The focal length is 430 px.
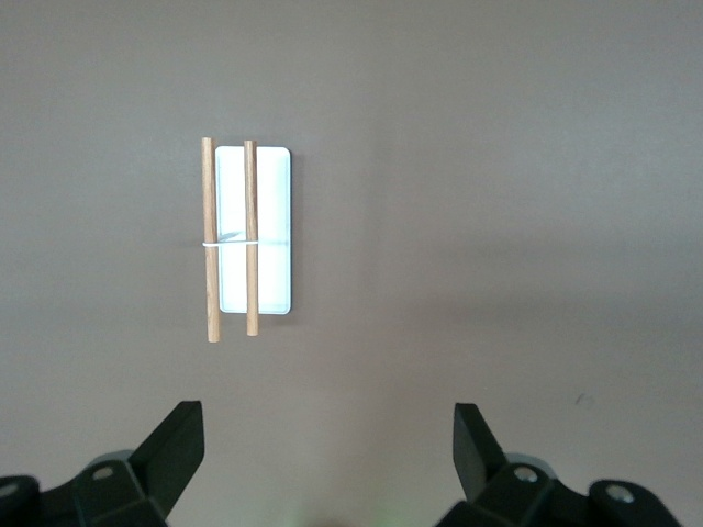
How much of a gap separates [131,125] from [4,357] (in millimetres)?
421

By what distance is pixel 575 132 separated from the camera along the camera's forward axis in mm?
592

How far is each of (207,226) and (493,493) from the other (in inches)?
17.84

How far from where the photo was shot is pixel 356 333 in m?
0.647

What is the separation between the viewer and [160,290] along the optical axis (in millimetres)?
644

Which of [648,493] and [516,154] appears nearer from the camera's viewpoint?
[648,493]

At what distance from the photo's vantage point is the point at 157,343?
657mm

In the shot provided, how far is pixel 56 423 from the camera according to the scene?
68.3cm

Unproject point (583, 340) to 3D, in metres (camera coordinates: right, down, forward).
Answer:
(0.346, 0.110, 0.640)

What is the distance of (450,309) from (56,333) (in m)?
0.611

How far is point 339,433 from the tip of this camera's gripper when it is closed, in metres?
0.547

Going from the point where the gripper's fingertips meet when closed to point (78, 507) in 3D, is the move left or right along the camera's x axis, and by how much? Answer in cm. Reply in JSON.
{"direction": "left", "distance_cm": 5.2}

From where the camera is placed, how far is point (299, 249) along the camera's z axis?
62.8 centimetres

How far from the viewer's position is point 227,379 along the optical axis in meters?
0.664

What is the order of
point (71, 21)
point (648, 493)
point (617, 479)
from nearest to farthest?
point (648, 493) → point (71, 21) → point (617, 479)

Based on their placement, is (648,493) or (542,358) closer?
(648,493)

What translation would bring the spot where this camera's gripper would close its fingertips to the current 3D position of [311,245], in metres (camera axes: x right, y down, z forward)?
(-0.054, -0.096, 0.463)

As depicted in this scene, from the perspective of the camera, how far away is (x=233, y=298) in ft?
2.095

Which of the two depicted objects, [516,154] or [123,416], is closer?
[516,154]

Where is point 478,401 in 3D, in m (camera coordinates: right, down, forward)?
(0.192, 0.207, 0.660)

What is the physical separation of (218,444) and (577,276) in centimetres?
61.5

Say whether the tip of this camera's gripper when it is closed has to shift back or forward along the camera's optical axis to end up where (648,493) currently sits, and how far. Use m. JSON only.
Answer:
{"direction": "back", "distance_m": 0.069}

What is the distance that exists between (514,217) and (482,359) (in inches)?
8.58

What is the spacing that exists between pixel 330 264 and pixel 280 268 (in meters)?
0.073

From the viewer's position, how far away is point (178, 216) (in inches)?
24.61

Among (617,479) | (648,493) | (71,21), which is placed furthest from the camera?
(617,479)

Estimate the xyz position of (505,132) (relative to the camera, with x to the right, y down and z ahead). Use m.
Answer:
(0.211, -0.191, 0.594)
